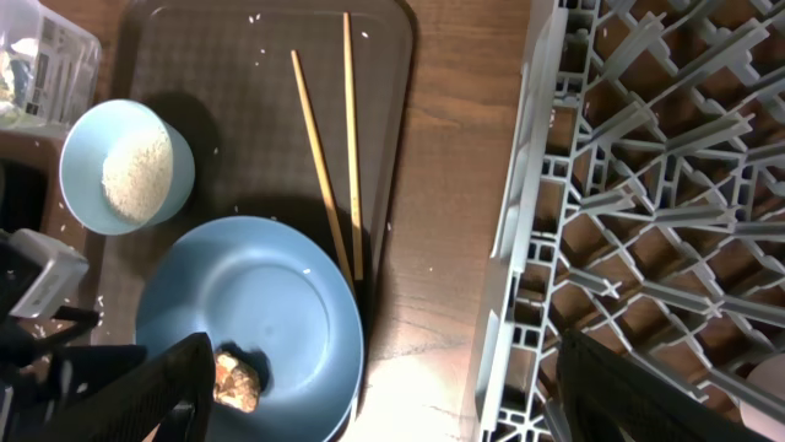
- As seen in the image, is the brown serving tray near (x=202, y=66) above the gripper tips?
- Yes.
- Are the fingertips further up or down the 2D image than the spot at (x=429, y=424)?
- Up.
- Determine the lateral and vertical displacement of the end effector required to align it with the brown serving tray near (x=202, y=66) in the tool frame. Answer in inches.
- 7 inches left, 2 inches up.
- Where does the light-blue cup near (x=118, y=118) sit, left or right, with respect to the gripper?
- Left.
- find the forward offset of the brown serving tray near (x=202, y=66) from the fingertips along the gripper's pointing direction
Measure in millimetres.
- 340 millimetres.
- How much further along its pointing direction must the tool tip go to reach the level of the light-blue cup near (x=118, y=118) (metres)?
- 0.30 metres.
